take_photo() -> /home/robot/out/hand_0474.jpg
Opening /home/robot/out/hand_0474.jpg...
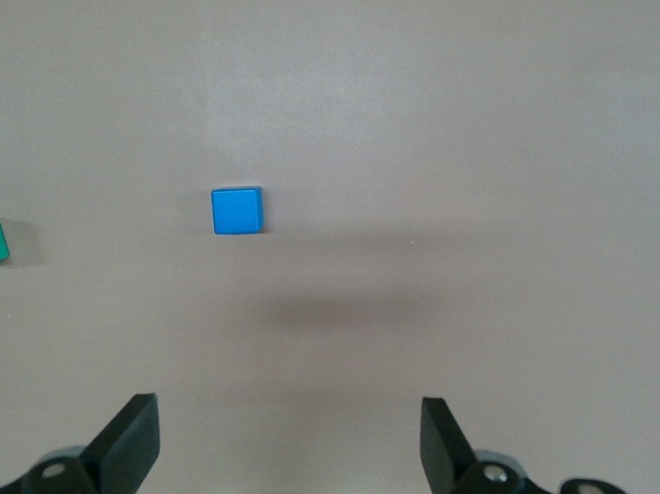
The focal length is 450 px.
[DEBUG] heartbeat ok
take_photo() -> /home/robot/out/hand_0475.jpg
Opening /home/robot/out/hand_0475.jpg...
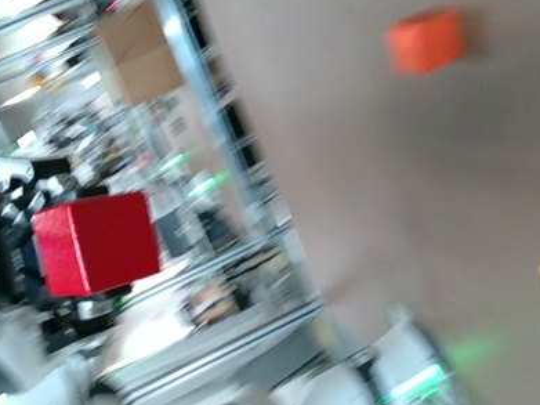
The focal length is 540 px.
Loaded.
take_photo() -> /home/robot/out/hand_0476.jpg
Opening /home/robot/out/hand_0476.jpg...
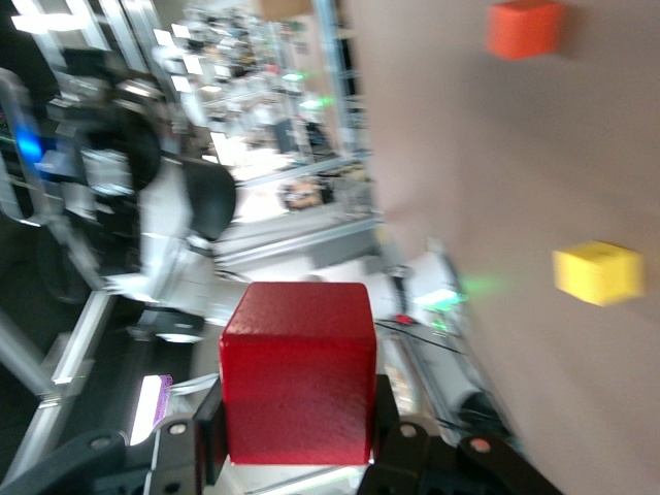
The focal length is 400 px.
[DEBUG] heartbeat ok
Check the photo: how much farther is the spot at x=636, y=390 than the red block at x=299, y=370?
roughly 33.6 centimeters

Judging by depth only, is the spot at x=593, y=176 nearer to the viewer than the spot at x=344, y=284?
no

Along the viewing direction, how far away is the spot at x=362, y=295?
roughly 15.8 centimeters

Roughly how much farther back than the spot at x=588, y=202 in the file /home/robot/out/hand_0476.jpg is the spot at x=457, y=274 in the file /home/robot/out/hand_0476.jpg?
roughly 49.2 centimeters

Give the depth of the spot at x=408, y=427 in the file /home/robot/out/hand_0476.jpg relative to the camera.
roughly 11.6 centimeters

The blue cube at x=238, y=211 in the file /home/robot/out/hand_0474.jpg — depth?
roughly 49.1 centimeters

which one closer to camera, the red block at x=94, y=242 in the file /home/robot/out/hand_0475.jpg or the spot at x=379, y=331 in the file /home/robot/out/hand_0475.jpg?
the red block at x=94, y=242 in the file /home/robot/out/hand_0475.jpg

